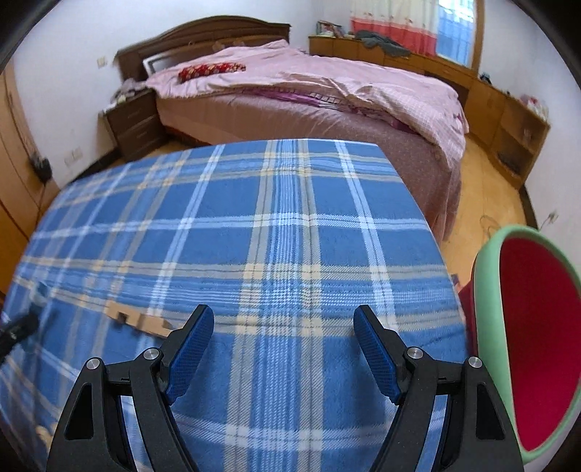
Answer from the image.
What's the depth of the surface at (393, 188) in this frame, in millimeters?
200 mm.
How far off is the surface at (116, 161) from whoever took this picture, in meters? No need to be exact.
1.43 m.
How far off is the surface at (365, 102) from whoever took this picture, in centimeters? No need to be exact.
53 cm.
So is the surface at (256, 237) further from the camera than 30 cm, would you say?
No.
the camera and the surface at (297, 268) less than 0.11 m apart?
No.
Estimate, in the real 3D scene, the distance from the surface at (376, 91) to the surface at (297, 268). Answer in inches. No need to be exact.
25 in.
